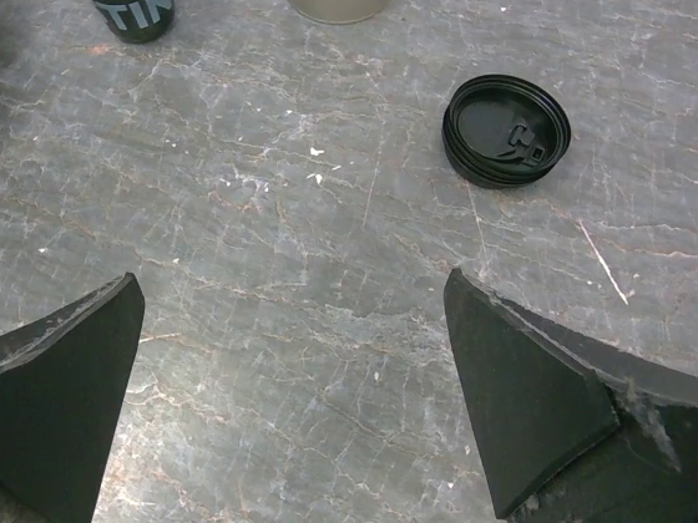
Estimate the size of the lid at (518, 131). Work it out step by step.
Real span ~ 9.5 cm
Opposite edges: (443, 131), (570, 131)
Span in pixels = 570 - 443 = 127 px
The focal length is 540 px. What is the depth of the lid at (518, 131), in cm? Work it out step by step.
Depth = focal length * real span / span in pixels = 540 * 9.5 / 127 = 40.4 cm
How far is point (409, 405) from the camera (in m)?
0.358
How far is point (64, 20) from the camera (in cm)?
51.5
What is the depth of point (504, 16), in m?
0.495
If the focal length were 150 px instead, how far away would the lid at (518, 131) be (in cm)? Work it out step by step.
Depth = focal length * real span / span in pixels = 150 * 9.5 / 127 = 11.2 cm
